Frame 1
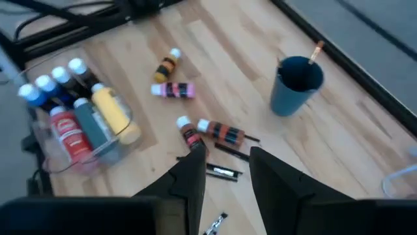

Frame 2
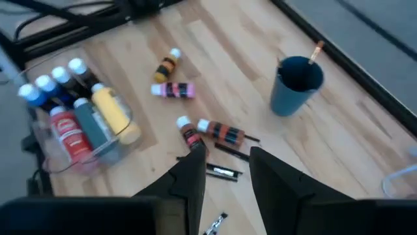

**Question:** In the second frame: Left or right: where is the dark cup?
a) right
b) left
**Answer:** a

